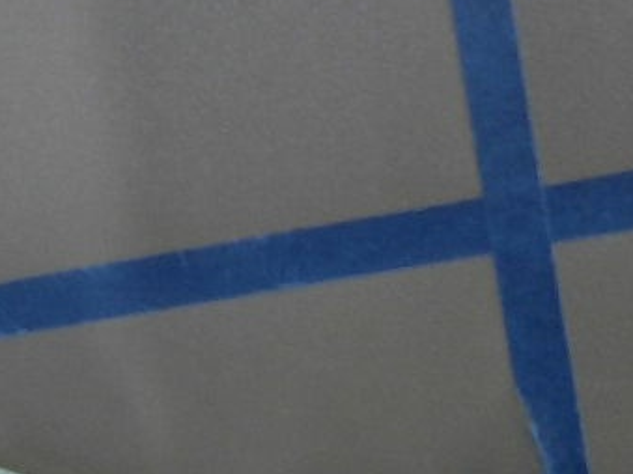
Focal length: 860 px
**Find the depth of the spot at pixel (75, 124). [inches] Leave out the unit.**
6.1

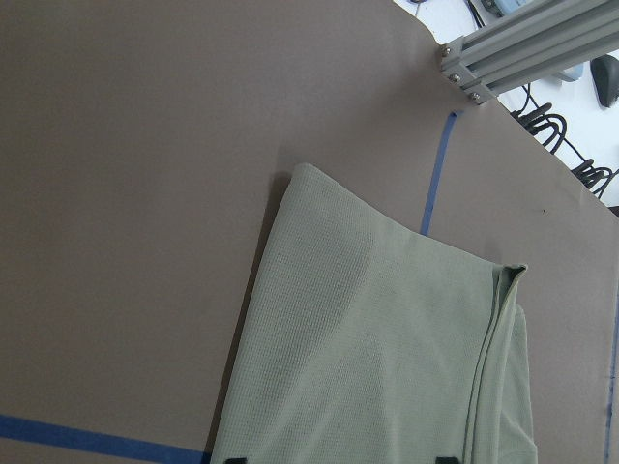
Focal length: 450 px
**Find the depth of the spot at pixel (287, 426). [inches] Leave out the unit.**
11.9

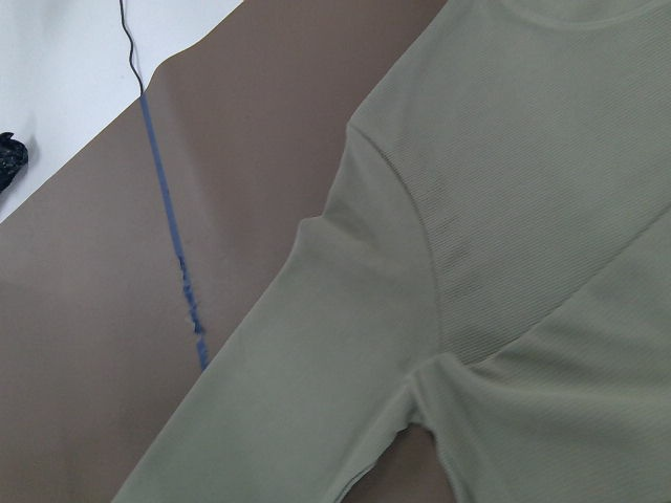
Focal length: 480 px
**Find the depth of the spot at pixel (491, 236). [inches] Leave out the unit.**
12.5

